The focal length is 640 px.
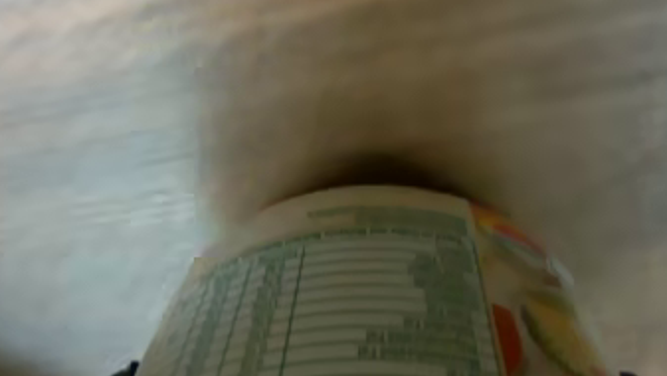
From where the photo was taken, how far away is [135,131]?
0.332ft

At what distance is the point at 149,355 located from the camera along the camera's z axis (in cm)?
8.7

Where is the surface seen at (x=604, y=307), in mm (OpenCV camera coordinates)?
(50, 22, 115)

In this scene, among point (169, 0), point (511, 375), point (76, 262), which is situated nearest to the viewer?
point (511, 375)

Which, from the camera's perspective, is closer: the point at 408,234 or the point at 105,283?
the point at 408,234

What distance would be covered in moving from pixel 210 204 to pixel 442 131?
0.040 meters

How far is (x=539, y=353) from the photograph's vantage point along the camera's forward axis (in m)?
0.072

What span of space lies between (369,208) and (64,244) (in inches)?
2.36

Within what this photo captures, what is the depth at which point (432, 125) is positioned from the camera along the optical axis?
9.5 cm

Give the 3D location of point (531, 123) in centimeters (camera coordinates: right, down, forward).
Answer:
(3.0, -1.0, 9.4)

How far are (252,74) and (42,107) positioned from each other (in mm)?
34

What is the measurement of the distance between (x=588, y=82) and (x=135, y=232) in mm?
78

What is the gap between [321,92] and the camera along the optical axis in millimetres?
94

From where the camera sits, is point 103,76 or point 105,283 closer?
point 103,76

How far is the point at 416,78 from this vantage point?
9.1 cm

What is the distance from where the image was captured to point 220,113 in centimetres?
9.8

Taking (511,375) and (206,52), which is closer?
(511,375)

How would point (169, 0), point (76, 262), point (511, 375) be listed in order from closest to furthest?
point (511, 375), point (169, 0), point (76, 262)

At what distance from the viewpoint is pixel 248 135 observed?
3.93 inches

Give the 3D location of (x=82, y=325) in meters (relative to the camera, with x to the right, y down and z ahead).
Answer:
(-0.049, 0.027, 0.130)

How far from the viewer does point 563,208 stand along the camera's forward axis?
10.2 cm

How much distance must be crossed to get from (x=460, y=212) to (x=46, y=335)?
0.090 metres

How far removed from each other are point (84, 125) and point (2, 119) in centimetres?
1.3
